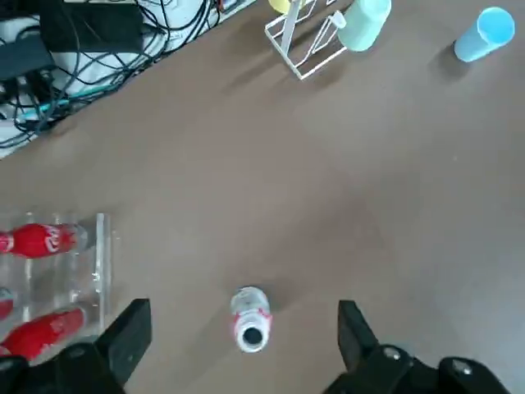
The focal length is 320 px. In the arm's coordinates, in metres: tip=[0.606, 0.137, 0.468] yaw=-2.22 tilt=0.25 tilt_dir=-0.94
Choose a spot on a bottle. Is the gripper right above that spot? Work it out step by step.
Bottle: at (31, 241)
Spot straight below the gripper: (246, 255)
Gap right in the picture ≈ -0.295 m
Gap up in the picture ≈ 0.027 m
Picture right, in the arm's axes = (cos(yaw), sin(yaw)) = (cos(-2.22), sin(-2.22)) = (-0.605, -0.797)
Picture up, in the arm's axes = (-sin(yaw), cos(yaw)) = (0.797, -0.605)
Move = gap right × picture right + gap up × picture up = -0.295 × (-0.605, -0.797) + 0.027 × (0.797, -0.605) = (0.200, 0.219) m
New position = tip + move = (0.606, 0.137) + (0.200, 0.219) = (0.806, 0.356) m
Distance to move = √(0.200² + 0.219²) = 0.297 m
Lined up (within 0.02 m)? 0.297 ≥ 0.02, so no
